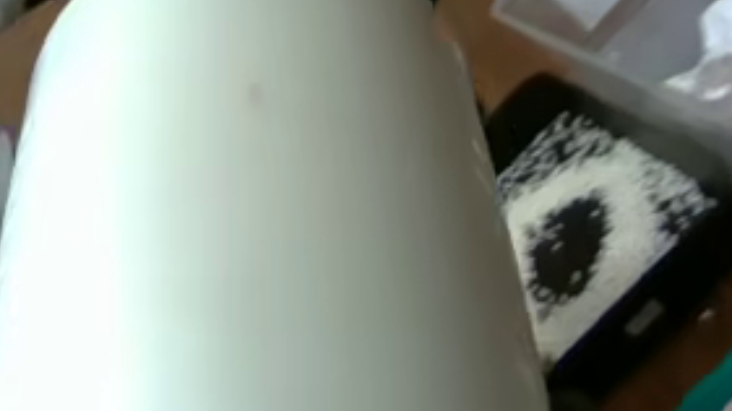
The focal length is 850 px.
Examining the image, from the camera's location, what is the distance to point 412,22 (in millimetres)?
107

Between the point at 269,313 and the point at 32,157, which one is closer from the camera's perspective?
the point at 269,313

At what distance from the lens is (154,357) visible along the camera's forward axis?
71 mm

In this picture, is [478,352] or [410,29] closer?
[478,352]

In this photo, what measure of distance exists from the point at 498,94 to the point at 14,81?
19.04 inches

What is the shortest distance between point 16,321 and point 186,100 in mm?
28

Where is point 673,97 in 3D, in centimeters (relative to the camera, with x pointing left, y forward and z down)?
(-16.2, 47.2, -5.9)

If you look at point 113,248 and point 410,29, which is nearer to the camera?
point 113,248

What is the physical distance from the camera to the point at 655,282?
19.30 inches

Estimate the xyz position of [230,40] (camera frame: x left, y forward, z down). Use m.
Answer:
(0.015, 0.093, -0.019)

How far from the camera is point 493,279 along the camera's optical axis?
3.62 inches

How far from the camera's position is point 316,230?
80mm

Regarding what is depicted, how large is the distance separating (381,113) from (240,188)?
0.020 meters

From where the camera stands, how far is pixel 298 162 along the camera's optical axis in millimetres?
84

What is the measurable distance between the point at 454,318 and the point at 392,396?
12mm

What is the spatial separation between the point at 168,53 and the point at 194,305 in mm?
33

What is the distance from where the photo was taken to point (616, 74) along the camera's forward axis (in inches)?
20.68

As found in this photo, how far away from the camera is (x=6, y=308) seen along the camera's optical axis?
0.085 m

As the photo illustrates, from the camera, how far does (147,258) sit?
0.253 feet

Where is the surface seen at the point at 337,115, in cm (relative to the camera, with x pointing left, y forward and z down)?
(0.3, 8.9, -1.0)
